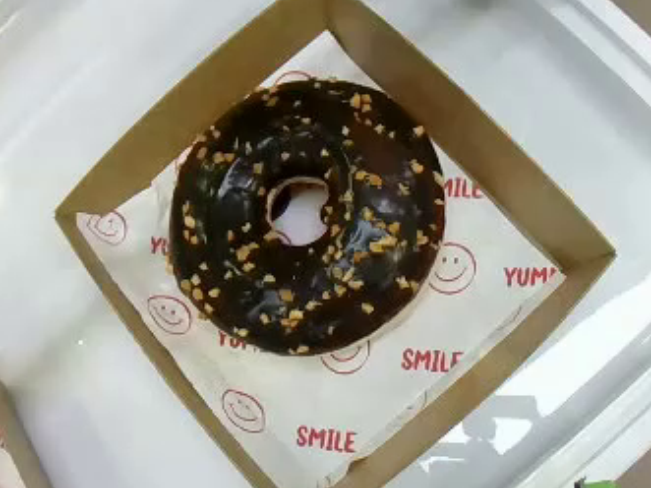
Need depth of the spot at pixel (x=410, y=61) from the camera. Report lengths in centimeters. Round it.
24cm.
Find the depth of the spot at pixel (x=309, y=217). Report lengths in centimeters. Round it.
26cm.
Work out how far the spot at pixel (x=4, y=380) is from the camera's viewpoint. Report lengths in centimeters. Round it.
27cm.
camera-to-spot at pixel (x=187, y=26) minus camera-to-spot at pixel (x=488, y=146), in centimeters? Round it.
5cm.
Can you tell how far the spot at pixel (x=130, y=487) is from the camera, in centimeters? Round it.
25cm.
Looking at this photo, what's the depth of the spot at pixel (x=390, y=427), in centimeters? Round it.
23cm.
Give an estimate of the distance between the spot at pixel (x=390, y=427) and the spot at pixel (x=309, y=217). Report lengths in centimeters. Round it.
8cm.
